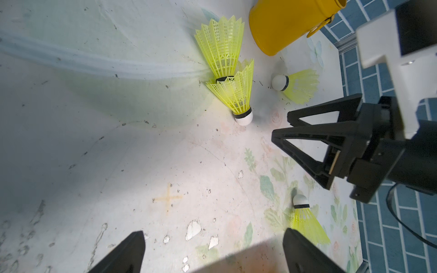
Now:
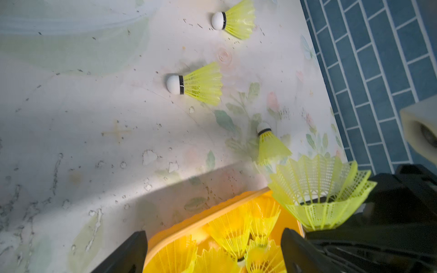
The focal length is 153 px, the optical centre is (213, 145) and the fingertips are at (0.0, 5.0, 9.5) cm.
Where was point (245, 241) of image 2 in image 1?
out of view
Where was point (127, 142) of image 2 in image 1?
[175, 210]
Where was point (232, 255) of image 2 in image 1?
out of view
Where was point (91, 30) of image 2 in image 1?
[165, 77]
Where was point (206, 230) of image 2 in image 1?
out of view
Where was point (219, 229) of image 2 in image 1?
out of view
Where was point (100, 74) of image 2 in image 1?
[165, 128]
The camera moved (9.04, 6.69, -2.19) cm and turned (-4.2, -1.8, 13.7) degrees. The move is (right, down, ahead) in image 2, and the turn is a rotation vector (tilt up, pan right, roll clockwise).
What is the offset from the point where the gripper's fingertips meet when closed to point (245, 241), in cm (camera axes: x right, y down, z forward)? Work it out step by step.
Same point in image 1: out of view, so can't triangulate
Estimated depth ≈ 21.5 cm
Right of the camera ≈ 4.5 cm
Down from the camera ≈ 12.6 cm
Offset = (right, down, depth) − fingertips = (4.5, 12.6, 21.5) − (0.0, 5.0, 9.5) = (4.5, 7.6, 12.0) cm
Between the fingers? no
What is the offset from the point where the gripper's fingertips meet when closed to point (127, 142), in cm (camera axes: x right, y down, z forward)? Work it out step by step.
Same point in image 1: (175, 210)
Lens distortion: small
With the camera's turn undone = (175, 210) rotated by (4.2, 1.8, -13.7) degrees = (196, 203)
Disparity in x = 196 − 127 = 69 px
Pixels from centre = 196 − 213 = -17 px
Depth = (focal length × move right − pixels from centre × move ahead) ÷ disparity = (153 × 9.04 − (-17) × (-2.19)) ÷ 69 = (1383.12 − 37.23) ÷ 69 = 1345.89 ÷ 69 = 19.5 cm
Right of the camera = (x − centre x) × depth ÷ focal length = (127 − 213) × 19.5 ÷ 153 = -11.0 cm
Down from the camera = (y − centre y) × depth ÷ focal length = (142 − 145) × 19.5 ÷ 153 = -0.4 cm
Offset = (right, down, depth) − fingertips = (-11.0, -0.4, 19.5) − (0.0, 5.0, 9.5) = (-11.0, -5.4, 10.0) cm
Between the fingers? no
